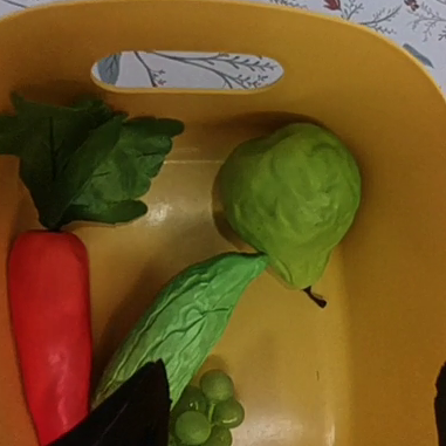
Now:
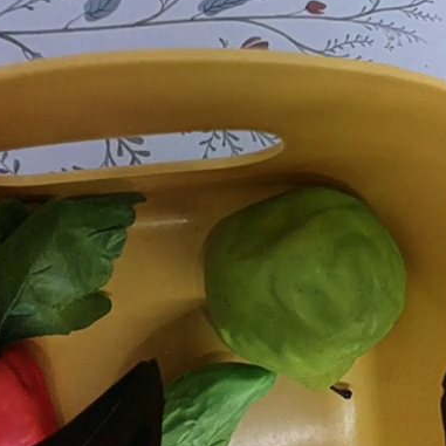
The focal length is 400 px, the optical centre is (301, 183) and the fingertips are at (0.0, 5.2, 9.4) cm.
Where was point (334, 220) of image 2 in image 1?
[313, 133]
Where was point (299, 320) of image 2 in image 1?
[286, 188]
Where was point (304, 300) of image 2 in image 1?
[291, 175]
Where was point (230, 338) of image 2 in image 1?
[239, 210]
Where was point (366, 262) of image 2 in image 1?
[333, 156]
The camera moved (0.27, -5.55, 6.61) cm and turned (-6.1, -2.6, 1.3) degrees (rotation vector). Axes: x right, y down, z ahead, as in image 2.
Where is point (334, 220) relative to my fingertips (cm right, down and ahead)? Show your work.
Same point in image 1: (313, 133)
Lens distortion: small
Corrected for the turn = (313, 133) rotated by (6.1, 2.6, -1.3) degrees = (330, 88)
Parallax in y = 88 − 220 = -132 px
Pixels from centre = 88 − 183 = -95 px
Depth = (focal length × move down − pixels from centre × move ahead) / parallax = (400 × (-5.55) − (-95) × 6.61) / (-132) = (-2220 − (-627.95)) / (-132) = -1592.05 / (-132) = 12.1 cm
Right of the camera = (x − centre x) × depth / focal length = (334 − 301) × 12.1 / 400 = 1.0 cm
Down from the camera = (y − centre y) × depth / focal length = (220 − 183) × 12.1 / 400 = 1.1 cm
From the fingertips = (right, down, depth) − fingertips = (1.0, 1.1, 12.1) − (0.0, 5.2, 9.4) = (1.0, -4.1, 2.7) cm
Between the fingers? no
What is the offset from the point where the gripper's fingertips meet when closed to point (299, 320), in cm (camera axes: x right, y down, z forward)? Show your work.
Same point in image 1: (286, 188)
Lens distortion: small
Corrected for the turn = (286, 188) rotated by (6.1, 2.6, -1.3) degrees = (304, 145)
Parallax in y = 145 − 320 = -175 px
Pixels from centre = 145 − 183 = -38 px
Depth = (focal length × move down − pixels from centre × move ahead) / parallax = (400 × (-5.55) − (-38) × 6.61) / (-175) = (-2220 − (-251.18)) / (-175) = -1968.82 / (-175) = 11.3 cm
Right of the camera = (x − centre x) × depth / focal length = (299 − 301) × 11.3 / 400 = -0.1 cm
Down from the camera = (y − centre y) × depth / focal length = (320 − 183) × 11.3 / 400 = 3.9 cm
From the fingertips = (right, down, depth) − fingertips = (-0.1, 3.9, 11.3) − (0.0, 5.2, 9.4) = (-0.1, -1.3, 1.9) cm
Between the fingers? no
